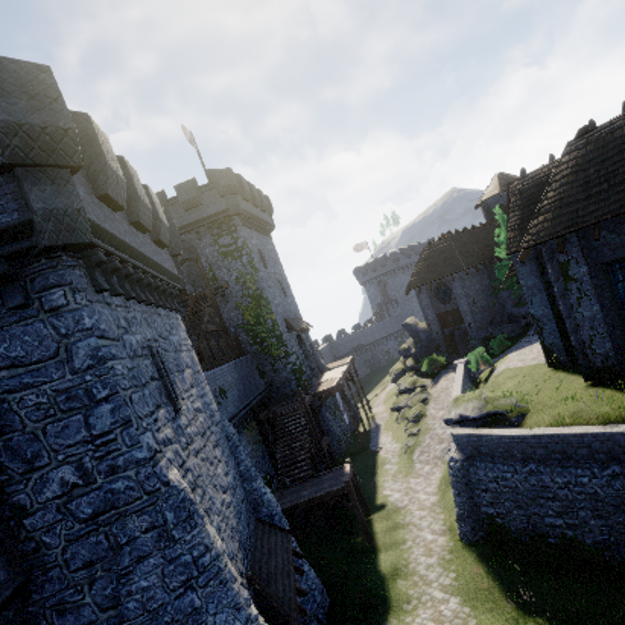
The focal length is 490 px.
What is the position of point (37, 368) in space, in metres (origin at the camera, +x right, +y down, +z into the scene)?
(-5.02, 1.10, 9.73)

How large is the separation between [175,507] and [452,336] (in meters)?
35.8

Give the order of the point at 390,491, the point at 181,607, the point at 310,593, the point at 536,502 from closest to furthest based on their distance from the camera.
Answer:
1. the point at 181,607
2. the point at 536,502
3. the point at 310,593
4. the point at 390,491

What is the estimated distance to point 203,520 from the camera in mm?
10365

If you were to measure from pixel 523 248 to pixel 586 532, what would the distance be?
409 inches

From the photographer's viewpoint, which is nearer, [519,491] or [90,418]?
[90,418]

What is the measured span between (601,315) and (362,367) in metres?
60.7

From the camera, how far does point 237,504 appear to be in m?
15.8

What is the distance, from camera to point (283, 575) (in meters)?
14.0

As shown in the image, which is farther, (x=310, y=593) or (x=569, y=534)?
(x=310, y=593)

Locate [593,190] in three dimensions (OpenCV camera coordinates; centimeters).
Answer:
(995, -427, 1636)

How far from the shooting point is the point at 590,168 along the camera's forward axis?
16.8 metres

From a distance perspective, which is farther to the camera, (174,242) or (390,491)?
(390,491)

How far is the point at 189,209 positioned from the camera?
37102 mm

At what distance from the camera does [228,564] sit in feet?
34.7

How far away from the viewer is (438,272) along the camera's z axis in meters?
41.0

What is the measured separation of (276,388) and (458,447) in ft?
66.7

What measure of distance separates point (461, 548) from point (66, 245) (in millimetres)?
17160

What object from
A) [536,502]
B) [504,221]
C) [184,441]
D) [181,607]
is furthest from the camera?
[504,221]

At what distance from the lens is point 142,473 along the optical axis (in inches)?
385

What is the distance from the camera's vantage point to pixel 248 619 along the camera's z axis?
994cm

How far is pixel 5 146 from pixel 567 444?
15.9 m

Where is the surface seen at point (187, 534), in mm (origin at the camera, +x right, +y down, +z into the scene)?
(-2463, 4515, 9912)
